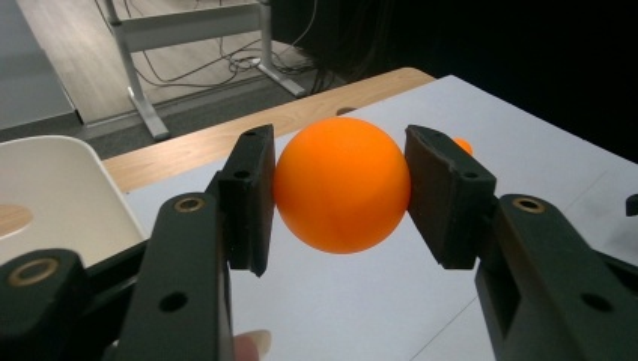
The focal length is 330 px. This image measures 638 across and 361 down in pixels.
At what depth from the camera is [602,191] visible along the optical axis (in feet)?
1.386

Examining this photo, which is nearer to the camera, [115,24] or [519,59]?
[519,59]

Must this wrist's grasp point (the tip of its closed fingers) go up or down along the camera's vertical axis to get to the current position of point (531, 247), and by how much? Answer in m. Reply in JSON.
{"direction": "down", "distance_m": 0.018}

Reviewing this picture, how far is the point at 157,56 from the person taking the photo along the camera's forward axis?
86.99 inches

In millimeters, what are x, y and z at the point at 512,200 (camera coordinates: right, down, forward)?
(46, 5, 78)

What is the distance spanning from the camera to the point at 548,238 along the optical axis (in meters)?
0.066

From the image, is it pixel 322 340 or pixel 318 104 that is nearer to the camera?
pixel 322 340

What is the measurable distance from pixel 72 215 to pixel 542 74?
136.3 centimetres

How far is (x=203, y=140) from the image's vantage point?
47.3 centimetres

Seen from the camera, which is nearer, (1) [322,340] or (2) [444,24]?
(1) [322,340]

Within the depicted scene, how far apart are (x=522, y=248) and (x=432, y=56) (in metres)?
1.628

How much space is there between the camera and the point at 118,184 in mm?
393

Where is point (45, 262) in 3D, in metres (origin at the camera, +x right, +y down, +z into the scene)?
(-0.050, 0.015, 0.060)

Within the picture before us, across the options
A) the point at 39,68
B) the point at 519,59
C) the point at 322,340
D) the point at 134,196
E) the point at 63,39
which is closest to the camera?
the point at 322,340

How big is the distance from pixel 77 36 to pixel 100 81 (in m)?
0.796

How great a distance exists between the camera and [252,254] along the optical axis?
86 mm

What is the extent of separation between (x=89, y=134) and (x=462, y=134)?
5.447 ft

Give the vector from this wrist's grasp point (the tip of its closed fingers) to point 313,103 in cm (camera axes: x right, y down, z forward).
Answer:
(-1.3, -13.2, 46.6)

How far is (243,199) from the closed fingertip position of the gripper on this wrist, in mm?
37

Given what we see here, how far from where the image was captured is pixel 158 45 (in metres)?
1.622

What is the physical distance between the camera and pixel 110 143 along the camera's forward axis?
1486 millimetres

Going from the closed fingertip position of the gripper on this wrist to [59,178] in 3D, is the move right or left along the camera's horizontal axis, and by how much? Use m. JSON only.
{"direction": "left", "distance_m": 0.169}

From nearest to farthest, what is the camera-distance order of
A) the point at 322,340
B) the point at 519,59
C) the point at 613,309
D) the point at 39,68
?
1. the point at 613,309
2. the point at 322,340
3. the point at 519,59
4. the point at 39,68

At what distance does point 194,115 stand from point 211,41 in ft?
3.474

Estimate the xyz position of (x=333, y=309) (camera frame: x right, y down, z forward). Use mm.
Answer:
(12, 109, 277)

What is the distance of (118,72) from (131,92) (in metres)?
0.391

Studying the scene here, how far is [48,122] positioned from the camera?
4.851 feet
